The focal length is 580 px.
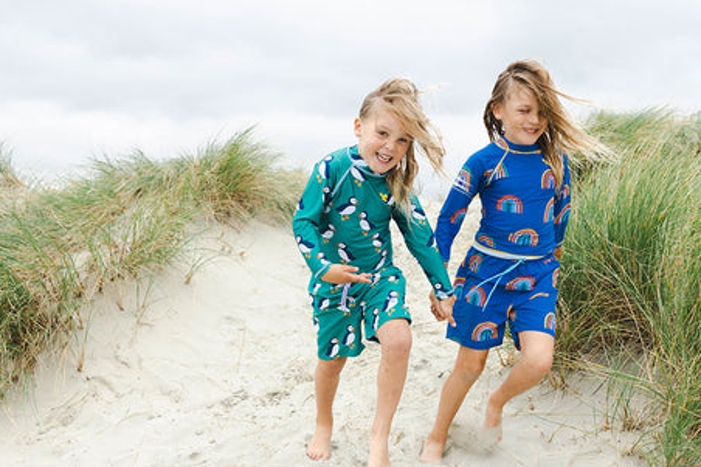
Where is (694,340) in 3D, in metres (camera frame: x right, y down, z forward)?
(1.64, 0.51, 2.76)

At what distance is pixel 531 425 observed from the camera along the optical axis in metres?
3.25

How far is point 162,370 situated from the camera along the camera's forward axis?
4265 millimetres

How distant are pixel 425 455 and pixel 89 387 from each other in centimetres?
248

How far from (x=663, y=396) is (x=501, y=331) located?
2.68 feet

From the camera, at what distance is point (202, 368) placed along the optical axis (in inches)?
171

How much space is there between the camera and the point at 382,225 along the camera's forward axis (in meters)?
2.71

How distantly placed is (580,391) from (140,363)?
3.03 metres

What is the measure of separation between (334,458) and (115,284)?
98.0 inches

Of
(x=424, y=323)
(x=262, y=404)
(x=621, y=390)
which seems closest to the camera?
(x=621, y=390)

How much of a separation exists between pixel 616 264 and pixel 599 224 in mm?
291

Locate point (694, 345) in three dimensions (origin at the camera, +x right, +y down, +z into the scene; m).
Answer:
(1.63, 0.53, 2.74)

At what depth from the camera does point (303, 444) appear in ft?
10.9

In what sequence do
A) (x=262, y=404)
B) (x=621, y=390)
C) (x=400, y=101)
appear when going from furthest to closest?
1. (x=262, y=404)
2. (x=621, y=390)
3. (x=400, y=101)

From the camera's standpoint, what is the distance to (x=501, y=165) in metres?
2.69

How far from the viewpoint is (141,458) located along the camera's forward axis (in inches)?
136

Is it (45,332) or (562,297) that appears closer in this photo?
(562,297)

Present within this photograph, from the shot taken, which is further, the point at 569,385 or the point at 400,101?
the point at 569,385

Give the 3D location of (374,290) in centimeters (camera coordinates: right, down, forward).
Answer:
(11, 26, 268)

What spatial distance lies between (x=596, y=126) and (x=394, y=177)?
5745 mm

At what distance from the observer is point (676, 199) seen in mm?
3508

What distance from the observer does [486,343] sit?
8.98 ft

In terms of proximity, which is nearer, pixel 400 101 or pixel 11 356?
pixel 400 101
